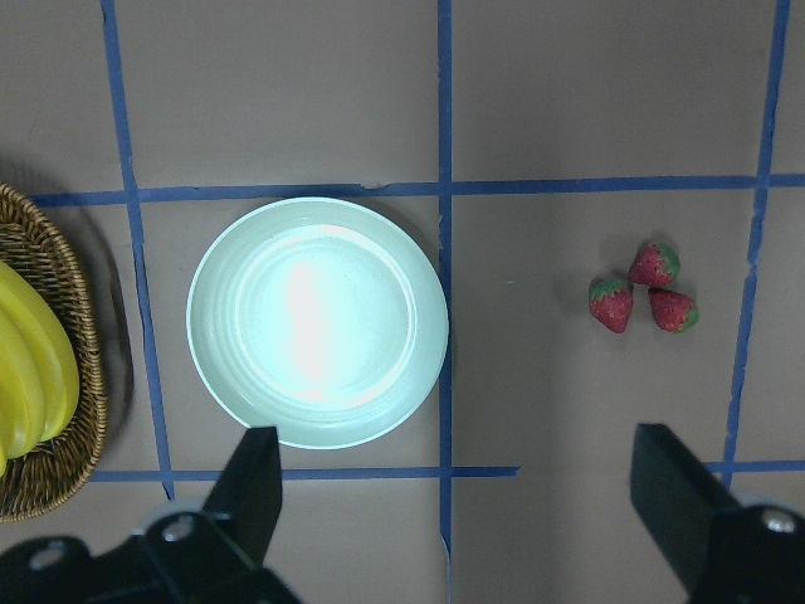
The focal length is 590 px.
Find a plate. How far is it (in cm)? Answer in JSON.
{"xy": [317, 308], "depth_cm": 46.2}
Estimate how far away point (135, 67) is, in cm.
42.6
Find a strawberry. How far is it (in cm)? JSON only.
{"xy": [610, 296], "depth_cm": 43.8}
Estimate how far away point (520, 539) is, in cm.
51.8
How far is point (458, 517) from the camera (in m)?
0.513
